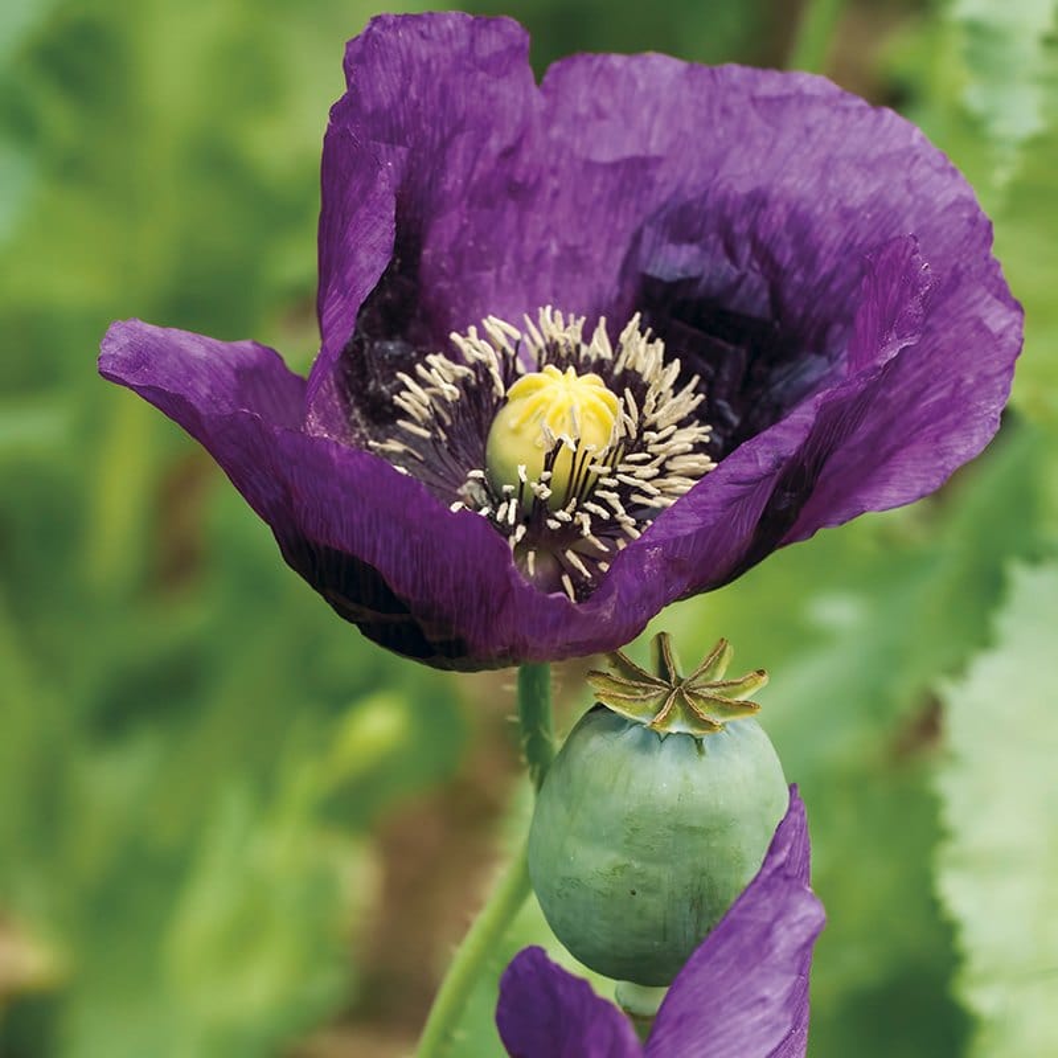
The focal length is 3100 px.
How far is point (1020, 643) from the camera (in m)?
0.506
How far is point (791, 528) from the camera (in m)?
0.379
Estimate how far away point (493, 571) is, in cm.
35.4
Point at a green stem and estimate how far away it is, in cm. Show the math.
Pixel: (536, 720)
Edge pixels: (533, 664), (538, 788)
Span in the image = √((538 − 533)² + (788 − 664)²) = 124 px
Physical span ≈ 1.5 cm
Distance from the camera = focal length × physical span / span in the image = 3100 × 1.5 / 124 = 37.5 cm
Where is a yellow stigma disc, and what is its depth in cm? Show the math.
Pixel: (549, 427)
Edge pixels: (492, 484), (602, 380)
Span in the image = √((602 − 492)² + (484 − 380)²) = 151 px
Physical span ≈ 2.0 cm
Distance from the camera = focal length × physical span / span in the image = 3100 × 2.0 / 151 = 41.1 cm
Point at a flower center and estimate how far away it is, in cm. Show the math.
Pixel: (552, 438)
Edge pixels: (396, 409), (710, 467)
Span in the image = √((710 − 396)² + (467 − 409)²) = 319 px
Physical span ≈ 4.3 cm
Distance from the camera = focal length × physical span / span in the image = 3100 × 4.3 / 319 = 41.8 cm
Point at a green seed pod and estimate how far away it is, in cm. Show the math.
Pixel: (653, 816)
Edge pixels: (601, 972), (722, 642)
Span in the image = √((722 − 601)² + (972 − 642)²) = 351 px
Physical span ≈ 3.9 cm
Distance from the camera = focal length × physical span / span in the image = 3100 × 3.9 / 351 = 34.4 cm
